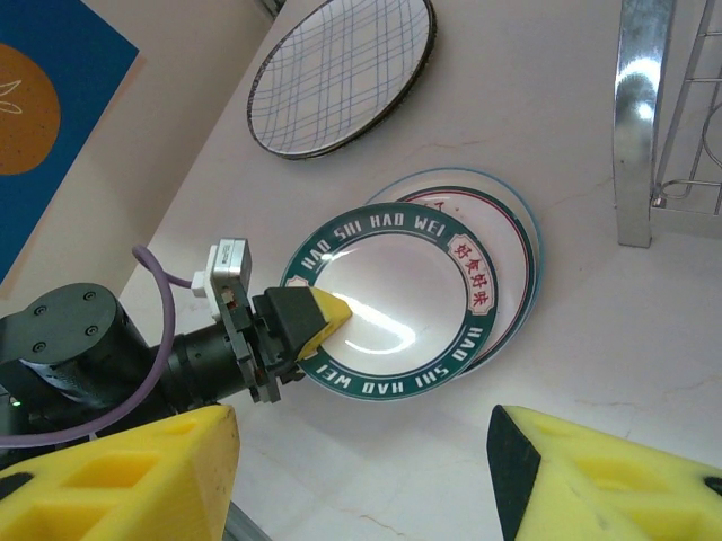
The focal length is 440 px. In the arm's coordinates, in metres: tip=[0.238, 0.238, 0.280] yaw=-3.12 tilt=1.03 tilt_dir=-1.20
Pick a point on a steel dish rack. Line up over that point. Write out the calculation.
Steel dish rack: at (637, 124)
Spot straight below the gripper: (555, 473)
Offset right in the image: about 0.087 m
Offset up in the image: about 0.157 m
Image right, in the arm's axes = (cos(yaw), sin(yaw)) = (cos(-3.12), sin(-3.12)) = (-1.000, -0.022)
Image up, in the arm's axes = (-sin(yaw), cos(yaw)) = (0.022, -1.000)
Move = offset right * image right + offset up * image up = 0.087 * (-1.000, -0.022) + 0.157 * (0.022, -1.000) = (-0.084, -0.159) m
New position = tip + move = (0.238, 0.238) + (-0.084, -0.159) = (0.154, 0.079) m
Distance to move = sqrt((-0.084)^2 + (-0.159)^2) = 0.180 m
Lined up to begin with (within 0.02 m)? 0.180 >= 0.02, so no
